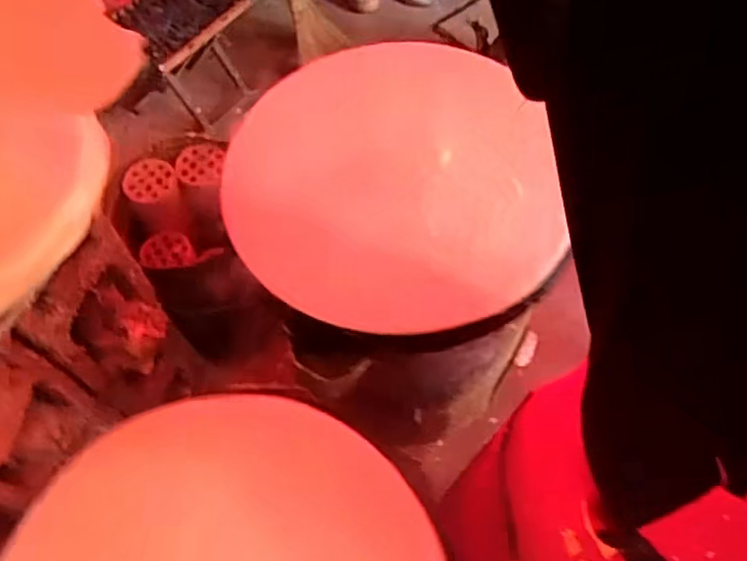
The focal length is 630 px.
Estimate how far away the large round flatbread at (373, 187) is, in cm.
67.1
